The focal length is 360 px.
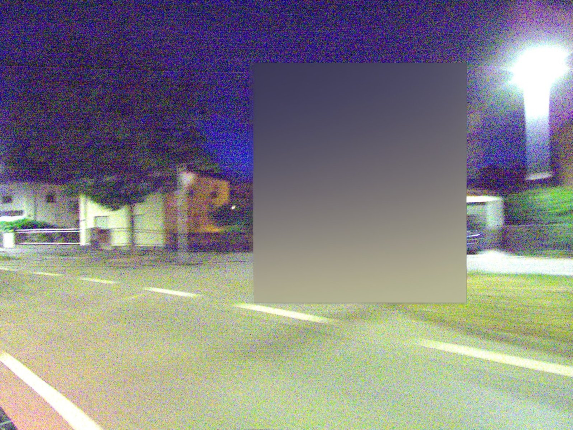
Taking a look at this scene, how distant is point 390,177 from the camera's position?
59.8 feet

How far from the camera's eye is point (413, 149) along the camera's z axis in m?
17.8

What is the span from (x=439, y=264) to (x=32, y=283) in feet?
36.8

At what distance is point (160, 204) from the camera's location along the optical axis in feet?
87.6

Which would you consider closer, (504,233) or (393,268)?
(393,268)

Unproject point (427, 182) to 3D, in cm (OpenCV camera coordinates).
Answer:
(666, -150, 1757)

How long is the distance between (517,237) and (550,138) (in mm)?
13632

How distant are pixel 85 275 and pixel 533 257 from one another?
1349 centimetres

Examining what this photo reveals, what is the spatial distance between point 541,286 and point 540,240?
24.3 ft

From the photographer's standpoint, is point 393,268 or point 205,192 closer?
point 393,268

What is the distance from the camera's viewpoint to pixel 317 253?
48.8 ft

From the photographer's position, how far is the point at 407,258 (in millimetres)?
12648

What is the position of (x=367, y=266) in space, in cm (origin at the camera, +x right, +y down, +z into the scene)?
(237, 149, 1080)

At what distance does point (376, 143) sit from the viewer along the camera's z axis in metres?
18.6

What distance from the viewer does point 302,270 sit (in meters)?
10.3

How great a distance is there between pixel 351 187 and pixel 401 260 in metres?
7.63

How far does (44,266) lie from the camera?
13.3 metres

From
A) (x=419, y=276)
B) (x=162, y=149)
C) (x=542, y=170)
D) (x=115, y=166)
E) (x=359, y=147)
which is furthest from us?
(x=359, y=147)

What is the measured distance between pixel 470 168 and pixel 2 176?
1601 inches

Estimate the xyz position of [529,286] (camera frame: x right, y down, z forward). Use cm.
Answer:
(393, 113, 613)

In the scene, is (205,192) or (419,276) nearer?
(419,276)

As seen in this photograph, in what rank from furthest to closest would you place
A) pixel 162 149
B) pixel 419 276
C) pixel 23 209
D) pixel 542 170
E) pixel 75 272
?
pixel 23 209, pixel 162 149, pixel 542 170, pixel 75 272, pixel 419 276

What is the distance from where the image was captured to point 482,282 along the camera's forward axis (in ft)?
22.2
